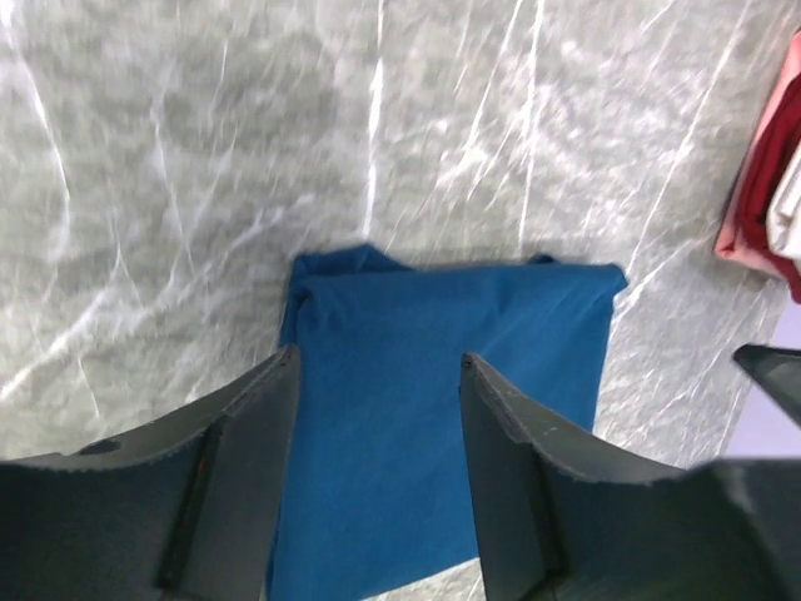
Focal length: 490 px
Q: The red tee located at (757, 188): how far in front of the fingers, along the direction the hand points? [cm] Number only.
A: 26.0
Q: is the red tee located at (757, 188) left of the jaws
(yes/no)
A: No
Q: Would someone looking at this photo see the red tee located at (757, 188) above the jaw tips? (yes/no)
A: Yes
